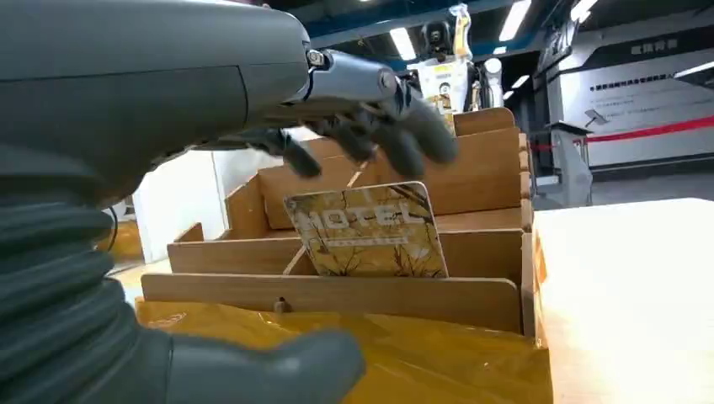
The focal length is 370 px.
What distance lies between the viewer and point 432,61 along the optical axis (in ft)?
6.798

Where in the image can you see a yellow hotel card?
(369, 230)

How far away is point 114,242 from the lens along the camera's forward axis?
0.630m

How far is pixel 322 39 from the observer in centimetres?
438.5
